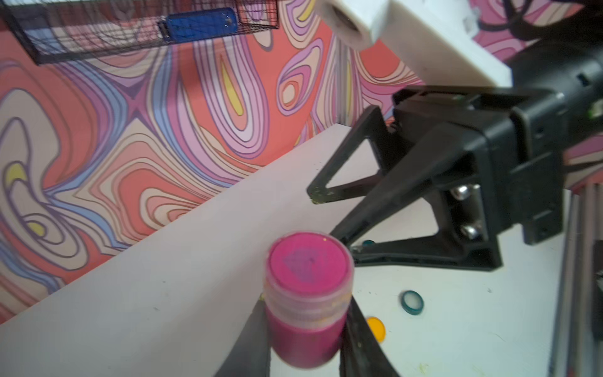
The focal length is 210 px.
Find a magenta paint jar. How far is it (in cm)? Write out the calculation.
Location: (308, 261)
Edges: (264, 296), (349, 303)
Apparent span = √((349 − 264)² + (303 − 296)²) = 85 px
Physical span ≈ 3.0 cm
Distance from the camera = focal length × physical span / apparent span = 210 × 3.0 / 85 = 7.4 cm
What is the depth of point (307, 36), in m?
0.698
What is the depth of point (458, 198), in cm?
9.9
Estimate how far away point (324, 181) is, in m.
0.171
